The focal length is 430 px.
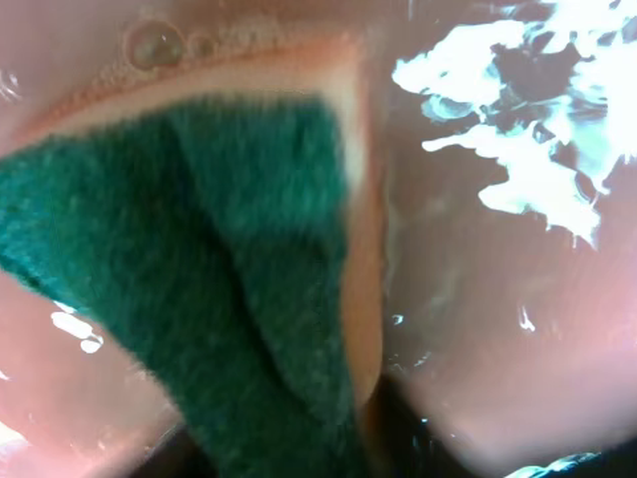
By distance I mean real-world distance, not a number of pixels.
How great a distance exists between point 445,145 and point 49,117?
0.196 feet

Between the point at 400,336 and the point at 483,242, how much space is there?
2.5cm

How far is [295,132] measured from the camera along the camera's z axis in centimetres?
5.9

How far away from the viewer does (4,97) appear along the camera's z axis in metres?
0.061

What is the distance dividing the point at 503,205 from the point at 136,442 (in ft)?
0.319

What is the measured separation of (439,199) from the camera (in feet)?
0.234

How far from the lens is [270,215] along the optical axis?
61 millimetres

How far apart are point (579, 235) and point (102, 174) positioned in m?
0.077

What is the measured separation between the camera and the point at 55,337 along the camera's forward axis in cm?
8.5

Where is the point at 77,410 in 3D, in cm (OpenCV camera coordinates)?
(-5.5, 3.9, 9.6)

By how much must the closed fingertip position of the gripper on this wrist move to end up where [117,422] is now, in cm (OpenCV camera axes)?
(-4.3, 0.9, 0.3)

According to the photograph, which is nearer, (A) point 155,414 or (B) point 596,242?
(B) point 596,242

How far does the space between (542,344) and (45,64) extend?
3.91 inches

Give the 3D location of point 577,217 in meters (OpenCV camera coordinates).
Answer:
(0.044, -0.004, 0.073)

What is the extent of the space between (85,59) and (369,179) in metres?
0.045

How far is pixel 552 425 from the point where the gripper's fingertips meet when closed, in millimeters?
58

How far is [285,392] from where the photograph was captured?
6.8 cm

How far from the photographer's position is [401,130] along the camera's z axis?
0.065 m

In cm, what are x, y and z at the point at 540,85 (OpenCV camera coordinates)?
(3.2, -2.2, 6.3)

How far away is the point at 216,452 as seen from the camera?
0.068 metres

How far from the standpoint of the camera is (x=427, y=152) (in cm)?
6.7

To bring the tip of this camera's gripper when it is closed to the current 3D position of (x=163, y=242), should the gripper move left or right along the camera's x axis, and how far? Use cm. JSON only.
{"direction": "left", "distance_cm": 1.8}

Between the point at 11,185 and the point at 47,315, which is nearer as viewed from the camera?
the point at 11,185

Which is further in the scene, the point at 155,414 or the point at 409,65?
the point at 155,414
